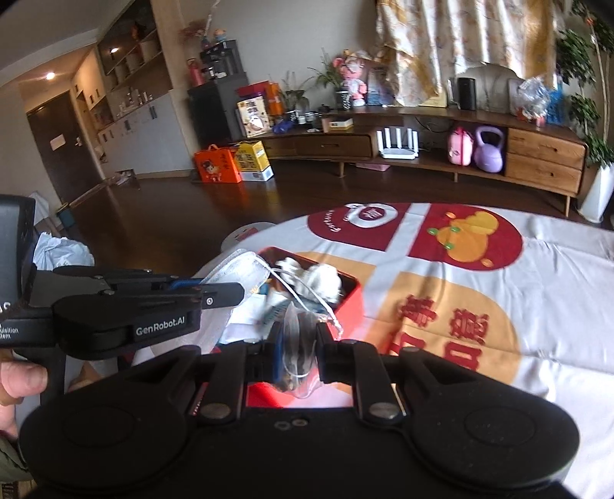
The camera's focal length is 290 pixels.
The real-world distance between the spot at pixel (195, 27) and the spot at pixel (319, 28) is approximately 1.20 m.
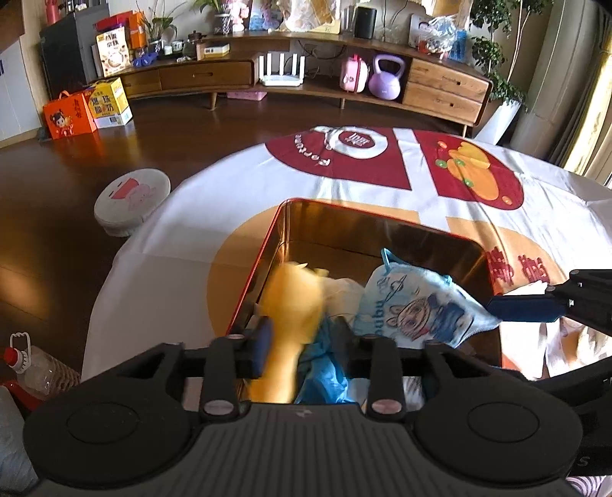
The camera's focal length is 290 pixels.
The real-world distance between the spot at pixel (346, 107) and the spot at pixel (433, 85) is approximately 0.56 m.
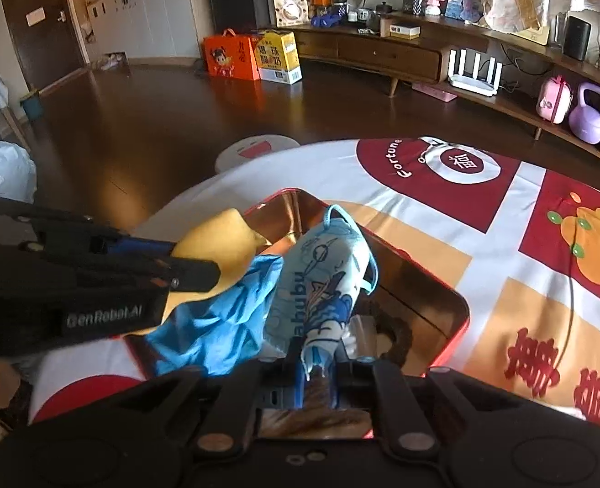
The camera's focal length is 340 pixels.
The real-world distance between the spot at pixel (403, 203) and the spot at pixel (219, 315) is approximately 0.23 m.
